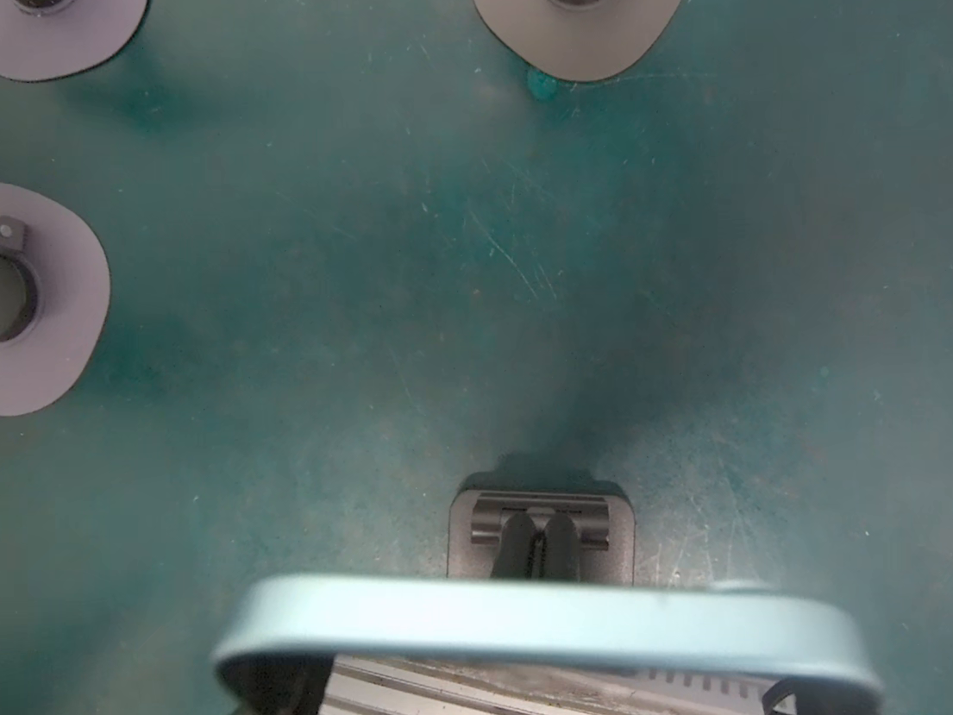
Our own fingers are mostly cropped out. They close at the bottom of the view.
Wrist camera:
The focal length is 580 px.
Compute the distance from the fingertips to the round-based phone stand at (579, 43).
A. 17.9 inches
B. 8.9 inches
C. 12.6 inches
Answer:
B
